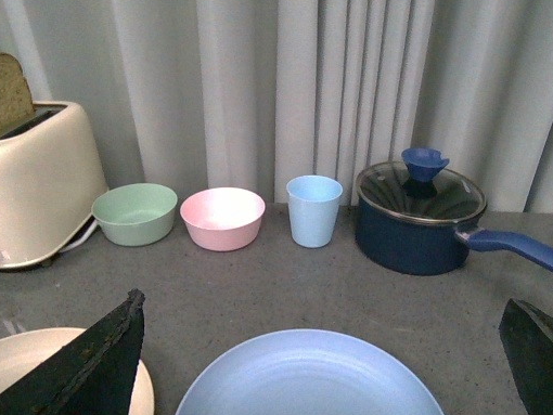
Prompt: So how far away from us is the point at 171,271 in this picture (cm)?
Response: 55.1 cm

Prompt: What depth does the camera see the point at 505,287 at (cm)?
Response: 52.7 cm

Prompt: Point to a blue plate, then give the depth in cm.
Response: 310,405, 38.1 cm

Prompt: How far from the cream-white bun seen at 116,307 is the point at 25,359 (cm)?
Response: no cream-white bun in this image

